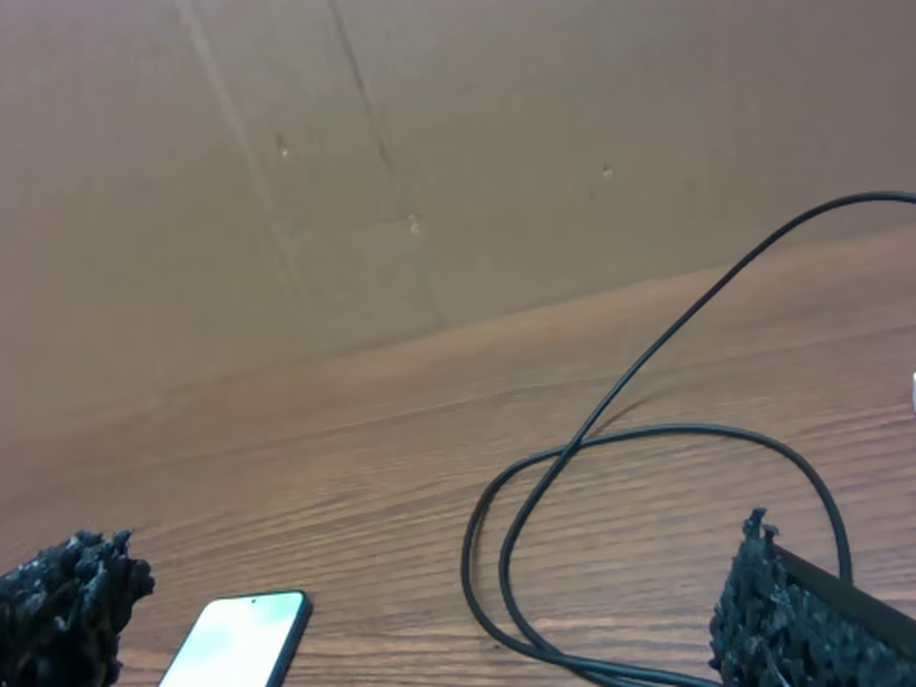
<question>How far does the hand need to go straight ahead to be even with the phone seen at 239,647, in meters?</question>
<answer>approx. 0.167 meters</answer>
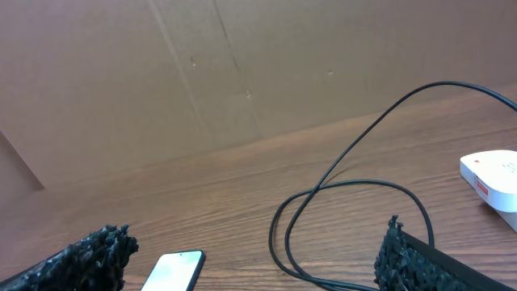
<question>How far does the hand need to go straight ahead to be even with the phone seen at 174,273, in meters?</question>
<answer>approx. 0.169 meters</answer>
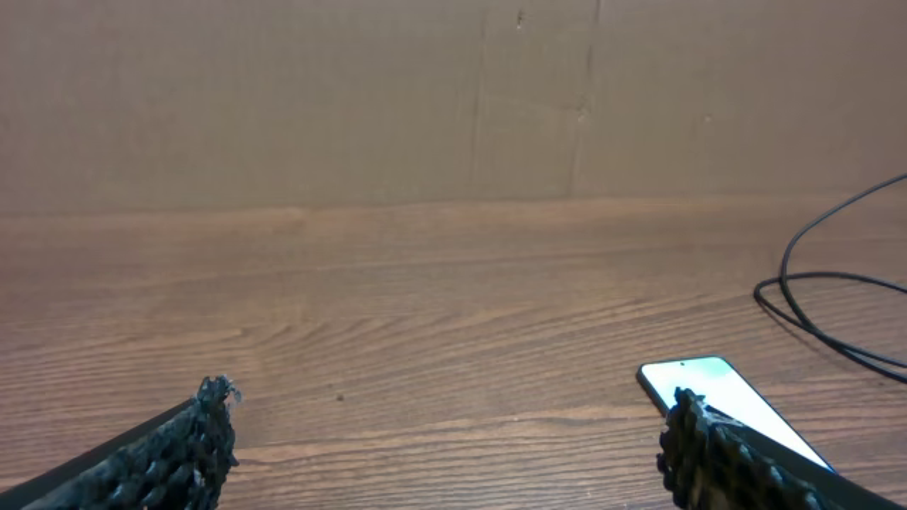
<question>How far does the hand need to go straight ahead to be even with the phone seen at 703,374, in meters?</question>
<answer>approx. 0.200 meters</answer>
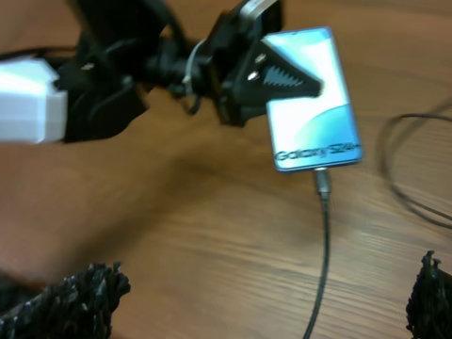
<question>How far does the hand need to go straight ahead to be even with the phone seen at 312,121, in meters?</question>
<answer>approx. 0.187 meters</answer>
